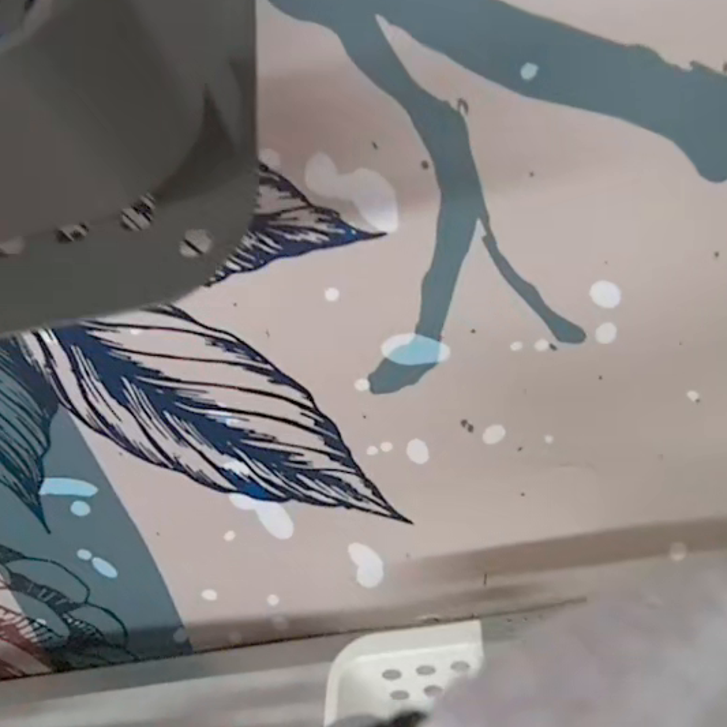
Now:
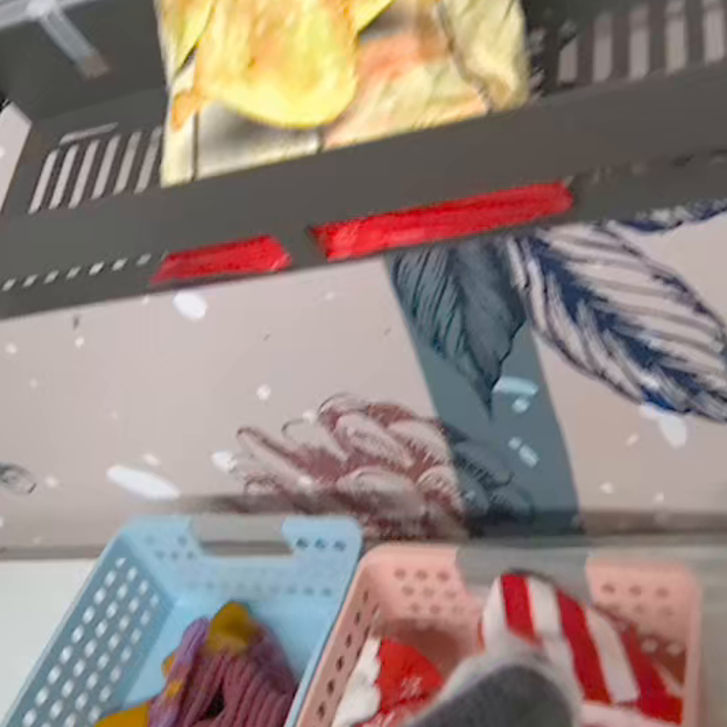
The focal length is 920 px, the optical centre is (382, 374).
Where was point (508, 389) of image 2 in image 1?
[59, 491]
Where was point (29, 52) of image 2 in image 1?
out of view
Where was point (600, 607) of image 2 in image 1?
out of view
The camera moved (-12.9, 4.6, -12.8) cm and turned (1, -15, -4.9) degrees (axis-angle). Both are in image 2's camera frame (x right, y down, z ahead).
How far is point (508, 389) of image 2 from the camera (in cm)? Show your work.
Same point in image 1: (59, 491)
Lens distortion: small
With the camera's turn undone = (59, 491) rotated by (-1, 15, 4.9) degrees = (303, 484)
Disparity in x = 303 - 508 = -205 px
Pixels from centre = 303 - 382 = -79 px
Depth = (focal length · move right - pixels from centre · move ahead) / disparity = (920 · (-12.9) - (-79) · (-12.8)) / (-205) = (-11868 - 1011.2) / (-205) = -12879.2 / (-205) = 62.8 cm
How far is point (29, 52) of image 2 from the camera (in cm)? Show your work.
Same point in image 1: out of view, so can't triangulate
Depth by eye ≈ 46.9 cm
